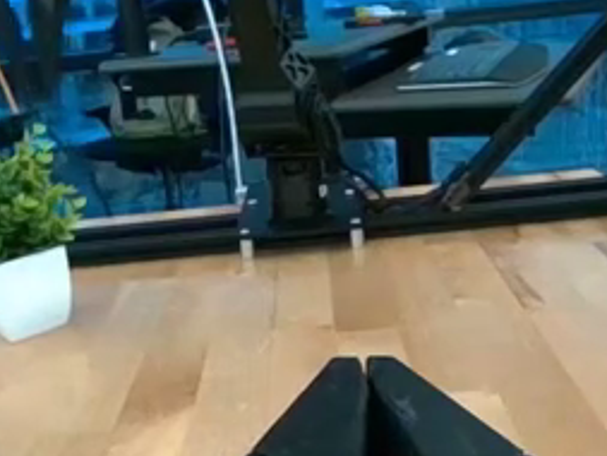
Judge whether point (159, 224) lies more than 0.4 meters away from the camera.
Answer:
yes
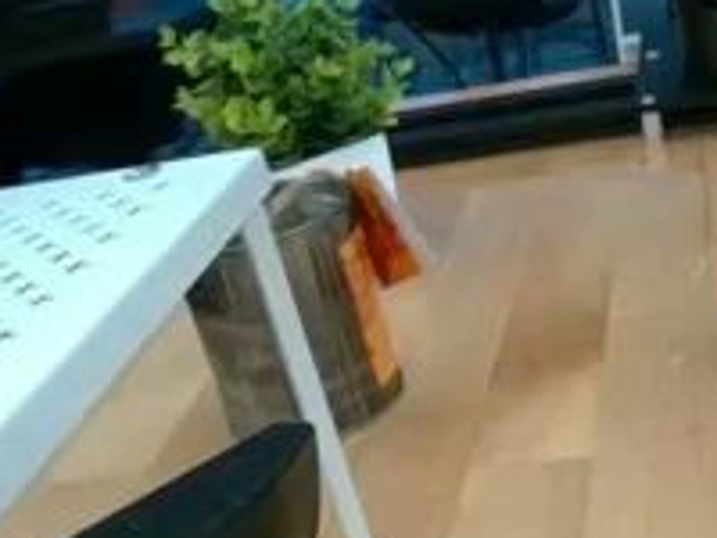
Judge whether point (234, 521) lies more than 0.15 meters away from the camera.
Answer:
no
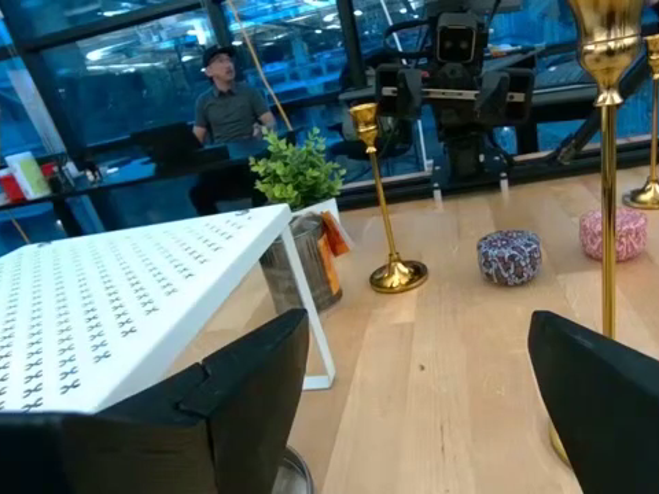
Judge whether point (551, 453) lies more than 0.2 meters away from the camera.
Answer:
yes
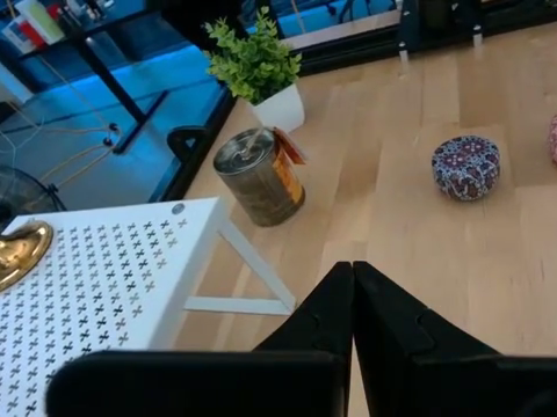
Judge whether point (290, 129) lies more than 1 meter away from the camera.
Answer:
no
